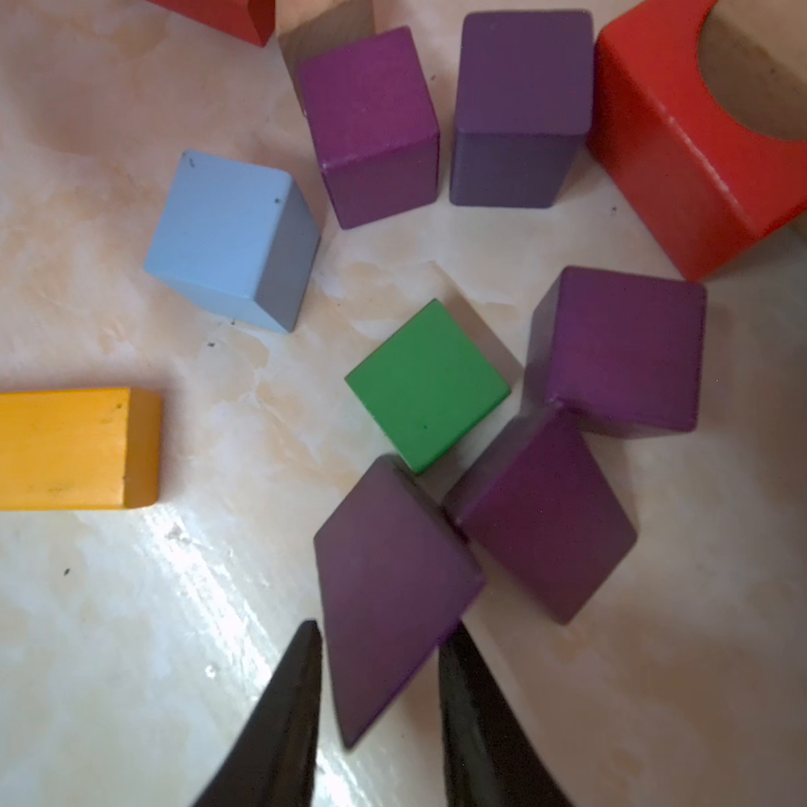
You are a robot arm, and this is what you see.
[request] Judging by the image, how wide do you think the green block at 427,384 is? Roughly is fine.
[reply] 3 centimeters
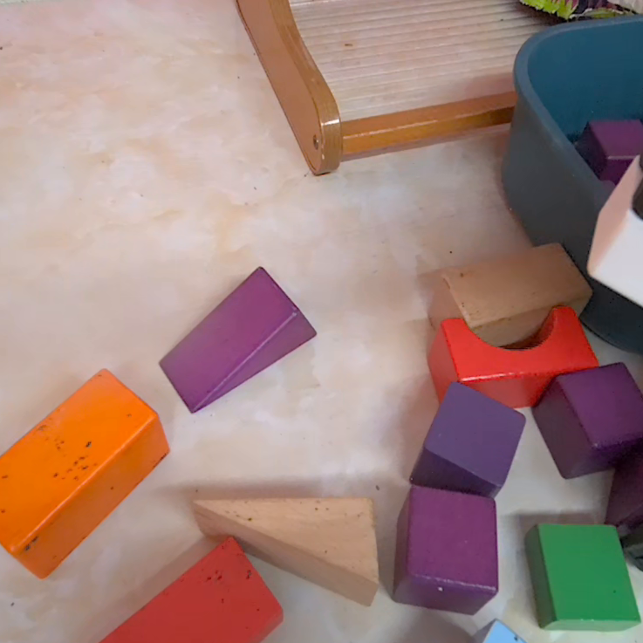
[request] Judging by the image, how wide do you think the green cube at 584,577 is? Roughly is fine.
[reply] 3 centimeters
